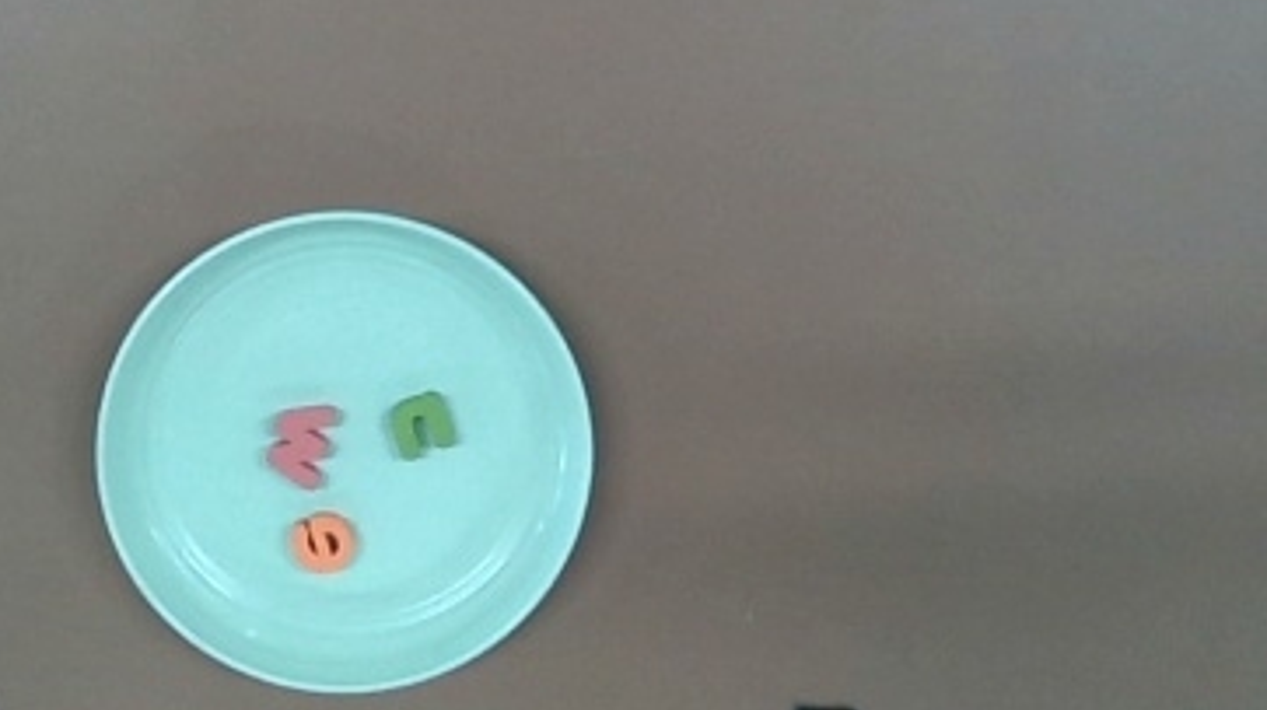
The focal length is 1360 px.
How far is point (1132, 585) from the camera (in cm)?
58.4
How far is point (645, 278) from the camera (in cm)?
56.2
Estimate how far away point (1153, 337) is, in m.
0.57
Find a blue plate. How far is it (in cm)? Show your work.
Position in the image: (379, 323)
Edge pixels: (99, 452), (589, 452)
Apparent span = 589 - 99 = 490 px
Actual span ~ 19.6 cm
Depth = focal length * actual span / apparent span = 1360 * 19.6 / 490 = 54.4 cm
